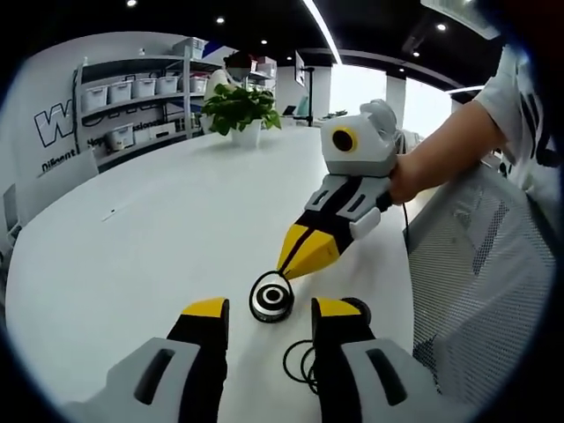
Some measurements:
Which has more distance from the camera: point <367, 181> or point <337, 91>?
point <337, 91>

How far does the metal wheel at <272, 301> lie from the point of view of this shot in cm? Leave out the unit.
16.1

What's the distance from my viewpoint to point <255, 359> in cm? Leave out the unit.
12.6

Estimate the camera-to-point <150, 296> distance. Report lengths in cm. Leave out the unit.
16.7

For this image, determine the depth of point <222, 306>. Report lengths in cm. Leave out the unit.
9.4

